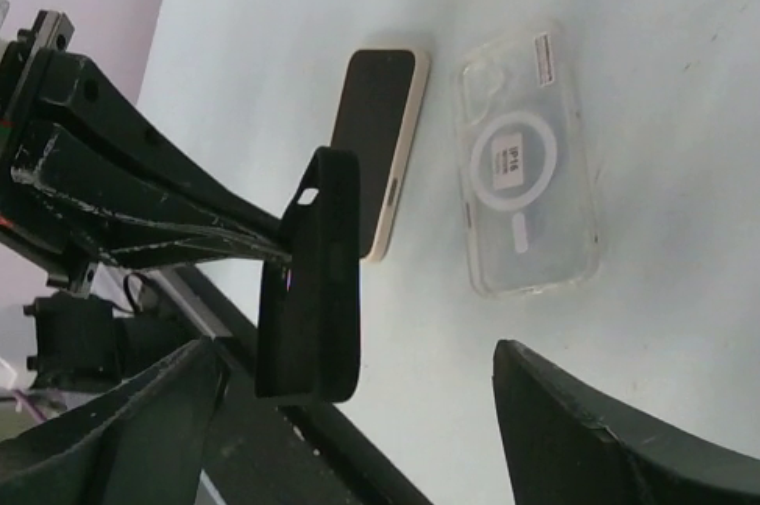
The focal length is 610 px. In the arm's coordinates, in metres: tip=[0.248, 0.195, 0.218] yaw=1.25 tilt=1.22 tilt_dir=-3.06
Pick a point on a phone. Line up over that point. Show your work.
Phone: pixel (386, 78)
Spot straight below the gripper: (670, 357)
Error right in the image ≈ -0.164 m
Error up in the image ≈ 0.193 m
Image right, in the arm's axes = (cos(yaw), sin(yaw)) = (cos(1.25), sin(1.25)) = (0.315, 0.949)
Image up, in the arm's axes = (-sin(yaw), cos(yaw)) = (-0.949, 0.315)
Move = error right × image right + error up × image up = -0.164 × (0.315, 0.949) + 0.193 × (-0.949, 0.315) = (-0.235, -0.095) m
New position = tip + move = (0.248, 0.195) + (-0.235, -0.095) = (0.013, 0.100) m
Distance to move = √((-0.235)² + (-0.095)²) = 0.253 m
Lined up before the move (within 0.02 m)? 0.253 ≥ 0.02, so no
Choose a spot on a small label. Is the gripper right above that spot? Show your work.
Small label: pixel (506, 148)
Spot straight below the gripper: (670, 357)
Error right in the image ≈ -0.075 m
Error up in the image ≈ 0.119 m
Image right, in the arm's axes = (cos(yaw), sin(yaw)) = (cos(1.25), sin(1.25)) = (0.315, 0.949)
Image up, in the arm's axes = (-sin(yaw), cos(yaw)) = (-0.949, 0.315)
Move = error right × image right + error up × image up = -0.075 × (0.315, 0.949) + 0.119 × (-0.949, 0.315) = (-0.137, -0.034) m
New position = tip + move = (0.248, 0.195) + (-0.137, -0.034) = (0.111, 0.161) m
Distance to move = √((-0.137)² + (-0.034)²) = 0.141 m
Lined up (within 0.02 m)? 0.141 ≥ 0.02, so no
